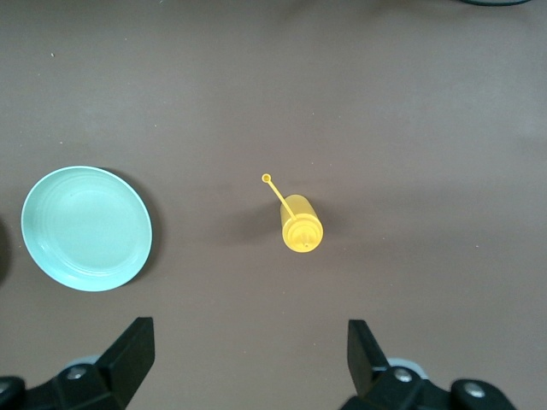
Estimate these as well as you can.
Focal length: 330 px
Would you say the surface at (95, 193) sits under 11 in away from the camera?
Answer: nope
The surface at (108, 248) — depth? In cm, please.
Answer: 52.9 cm
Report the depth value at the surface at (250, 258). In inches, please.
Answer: 21.2 in
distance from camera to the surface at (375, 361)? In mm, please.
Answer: 114 mm
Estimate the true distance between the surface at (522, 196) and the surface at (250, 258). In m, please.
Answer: 0.445 m
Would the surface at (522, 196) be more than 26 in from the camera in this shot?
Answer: nope
